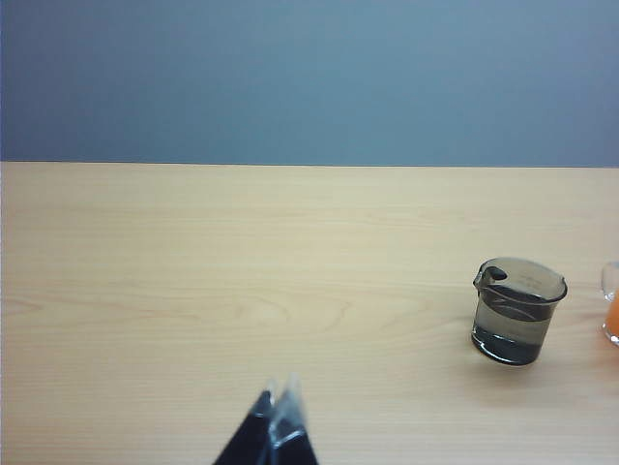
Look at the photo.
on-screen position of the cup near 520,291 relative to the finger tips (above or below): above
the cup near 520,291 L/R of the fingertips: right
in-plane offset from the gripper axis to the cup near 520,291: right by 15.6 centimeters and down by 11.4 centimeters
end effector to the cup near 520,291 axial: 19.9 centimeters
